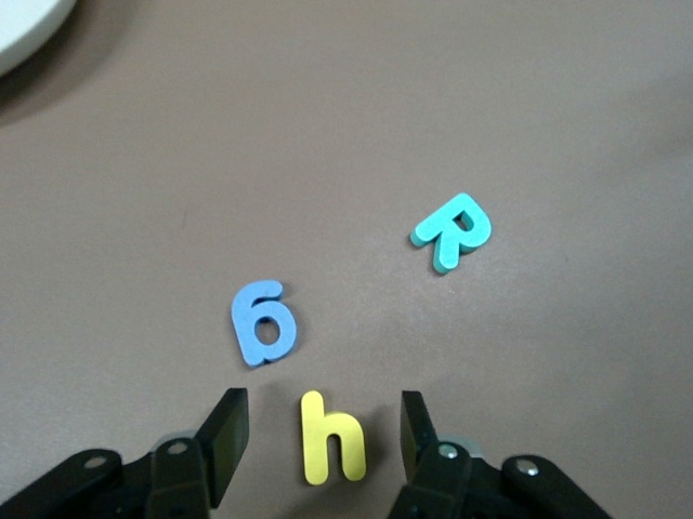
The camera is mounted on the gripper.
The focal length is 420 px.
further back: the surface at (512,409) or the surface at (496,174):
surface at (496,174)
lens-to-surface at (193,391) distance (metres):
0.166
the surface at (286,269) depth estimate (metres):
0.185
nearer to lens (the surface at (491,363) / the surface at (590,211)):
surface at (491,363)
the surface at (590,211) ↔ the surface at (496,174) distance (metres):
0.051
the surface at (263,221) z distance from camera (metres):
0.191
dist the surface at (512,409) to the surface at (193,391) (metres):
0.132
